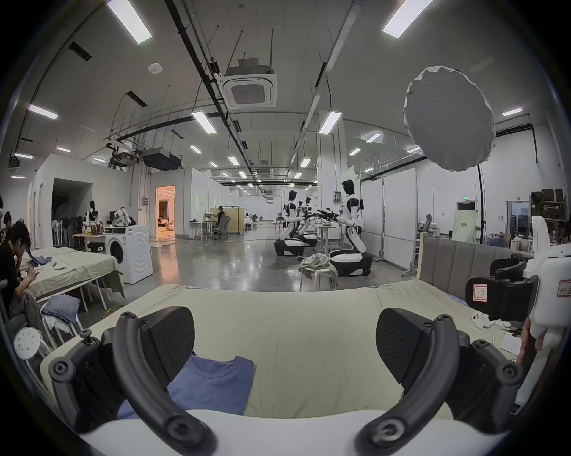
Between the spot at (396,222) and the spot at (277,184), the lens is nearest to the spot at (396,222).
Along the camera's viewing axis, the spot at (399,212) is 2.7m out.
Comparing the spot at (218,307) and the spot at (396,205), the more distant object is the spot at (396,205).
